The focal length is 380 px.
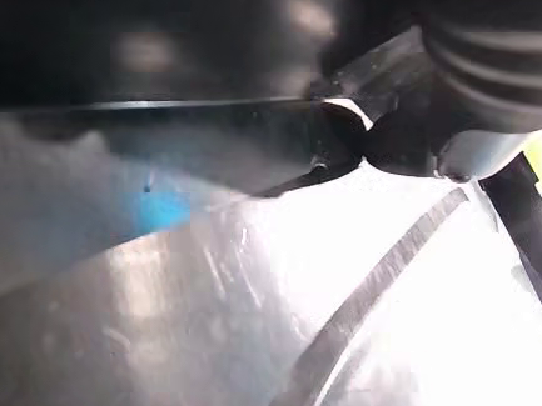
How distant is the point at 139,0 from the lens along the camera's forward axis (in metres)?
0.079

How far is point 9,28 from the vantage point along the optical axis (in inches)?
2.88

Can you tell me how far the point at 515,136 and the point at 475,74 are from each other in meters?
0.024

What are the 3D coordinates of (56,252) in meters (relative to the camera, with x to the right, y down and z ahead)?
(-0.053, 0.012, 0.090)

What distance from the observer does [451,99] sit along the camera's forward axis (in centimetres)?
9.3

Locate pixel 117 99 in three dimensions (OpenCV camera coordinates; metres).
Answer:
(-0.045, -0.030, 0.106)

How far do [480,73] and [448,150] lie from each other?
4.6cm

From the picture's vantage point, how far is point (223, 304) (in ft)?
0.370

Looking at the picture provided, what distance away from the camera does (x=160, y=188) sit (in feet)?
0.354

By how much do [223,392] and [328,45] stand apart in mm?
105

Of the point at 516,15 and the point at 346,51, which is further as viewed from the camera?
the point at 346,51

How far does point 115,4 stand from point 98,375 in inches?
3.39

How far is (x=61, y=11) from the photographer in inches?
2.94

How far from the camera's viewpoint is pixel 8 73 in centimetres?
8.3

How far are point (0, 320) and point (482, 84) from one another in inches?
4.29

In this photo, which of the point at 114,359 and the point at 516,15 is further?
the point at 114,359

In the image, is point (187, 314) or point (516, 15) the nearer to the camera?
point (516, 15)

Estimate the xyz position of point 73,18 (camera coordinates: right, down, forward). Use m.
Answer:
(-0.043, -0.040, 0.077)

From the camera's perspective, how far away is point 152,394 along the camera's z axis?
9.8 cm

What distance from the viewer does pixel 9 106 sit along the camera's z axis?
0.301 feet

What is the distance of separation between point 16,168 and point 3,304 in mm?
32
